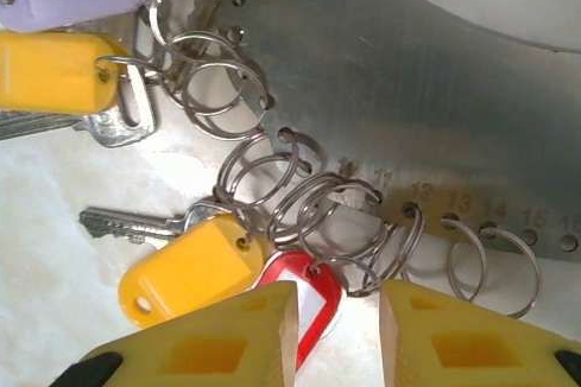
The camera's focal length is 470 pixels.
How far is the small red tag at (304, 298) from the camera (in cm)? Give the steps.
Actual size ≈ 2.4 cm
Opposite edges: (282, 253), (322, 335)
Apparent size = √((322 - 282)² + (335 - 253)²) = 91 px
Depth = focal length × actual size / apparent size = 470 × 2.4 / 91 = 12.4 cm
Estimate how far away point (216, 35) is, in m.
0.123
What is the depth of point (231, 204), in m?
0.128
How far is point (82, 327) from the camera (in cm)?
13.9
